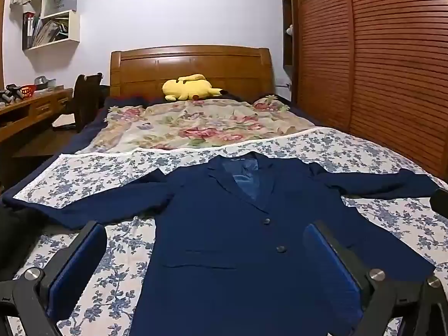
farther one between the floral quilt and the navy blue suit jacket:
floral quilt
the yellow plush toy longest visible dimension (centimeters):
40.7
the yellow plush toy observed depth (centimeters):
182.5
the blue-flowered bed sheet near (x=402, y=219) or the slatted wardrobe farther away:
slatted wardrobe
